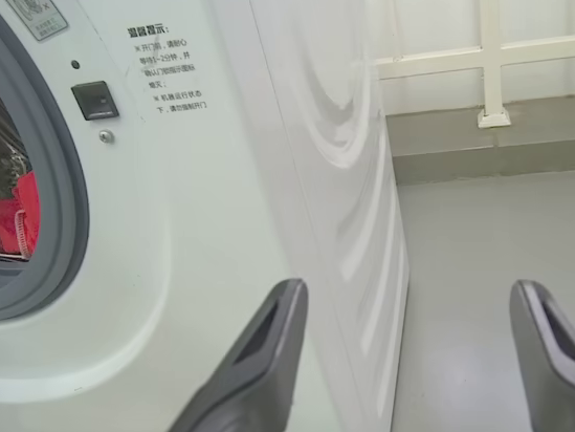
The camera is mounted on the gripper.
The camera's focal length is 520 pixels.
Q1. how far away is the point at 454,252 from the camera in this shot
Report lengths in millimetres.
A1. 874 mm

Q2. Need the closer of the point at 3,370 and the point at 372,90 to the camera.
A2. The point at 3,370

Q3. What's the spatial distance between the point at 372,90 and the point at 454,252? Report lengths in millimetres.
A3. 379 mm

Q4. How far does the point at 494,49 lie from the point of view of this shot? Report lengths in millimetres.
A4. 994 mm

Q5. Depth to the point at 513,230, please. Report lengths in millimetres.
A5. 876 mm

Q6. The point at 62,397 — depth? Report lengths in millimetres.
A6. 493 mm

